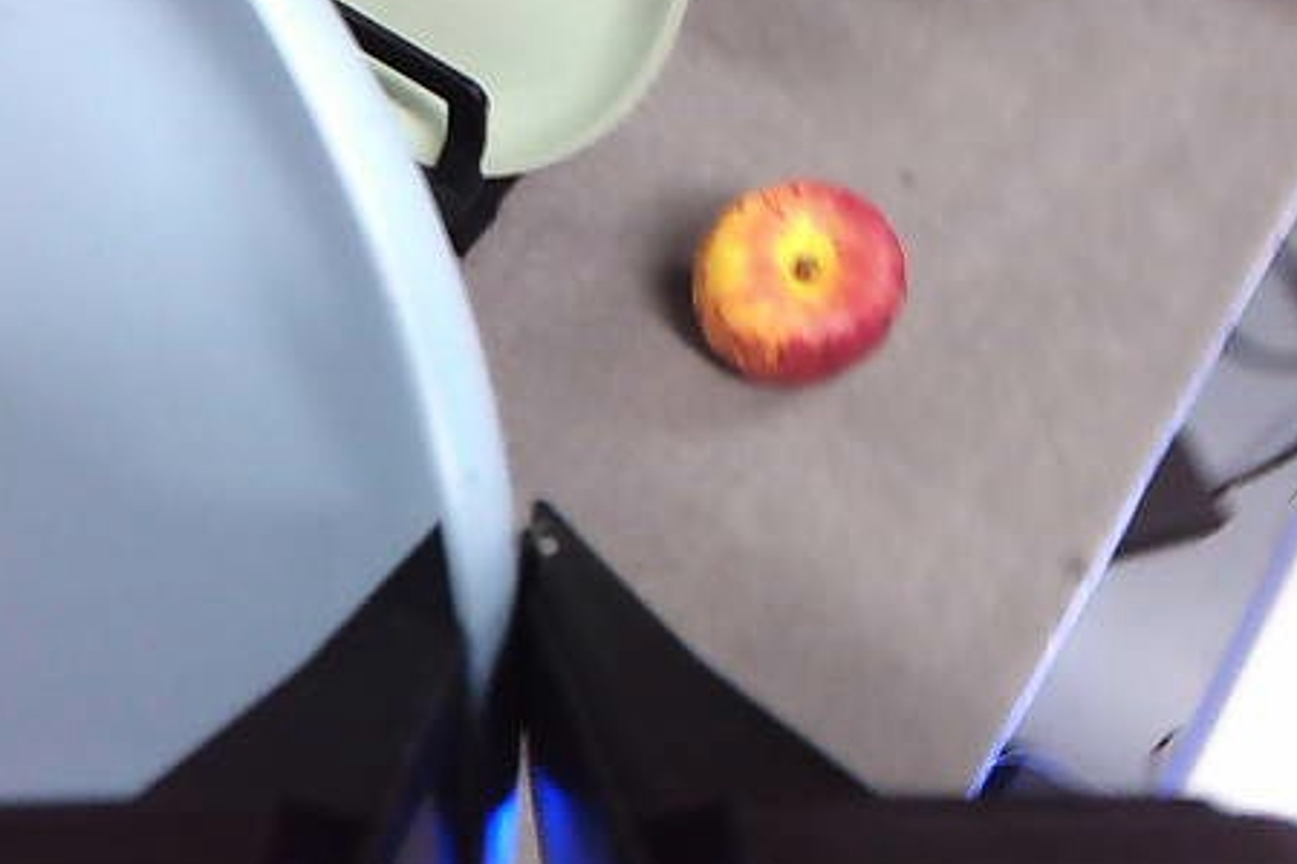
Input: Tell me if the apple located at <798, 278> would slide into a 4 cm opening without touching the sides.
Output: no
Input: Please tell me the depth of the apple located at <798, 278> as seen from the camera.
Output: Its depth is about 448 mm.
